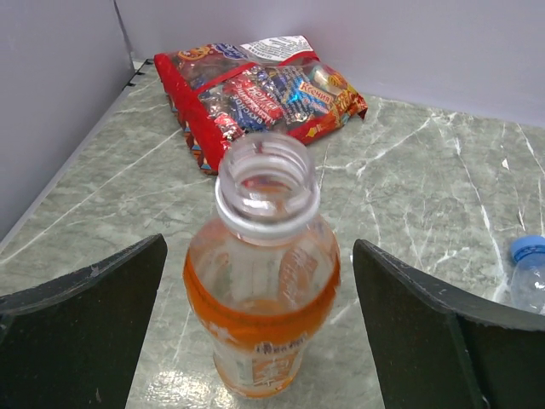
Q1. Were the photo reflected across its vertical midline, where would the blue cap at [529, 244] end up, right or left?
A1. left

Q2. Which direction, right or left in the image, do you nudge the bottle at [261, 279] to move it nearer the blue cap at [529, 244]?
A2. right

